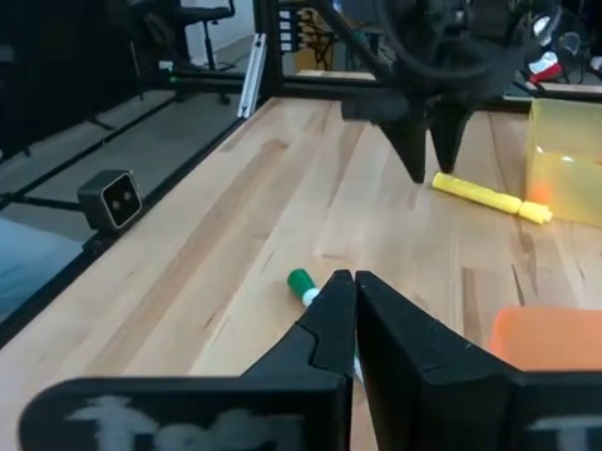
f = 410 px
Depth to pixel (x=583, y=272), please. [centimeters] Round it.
34
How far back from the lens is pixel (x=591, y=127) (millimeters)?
490
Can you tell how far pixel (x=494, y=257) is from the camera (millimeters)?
359
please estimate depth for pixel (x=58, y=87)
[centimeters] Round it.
292
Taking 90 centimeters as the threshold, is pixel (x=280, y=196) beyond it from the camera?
no
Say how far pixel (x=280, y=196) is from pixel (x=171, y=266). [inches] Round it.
6
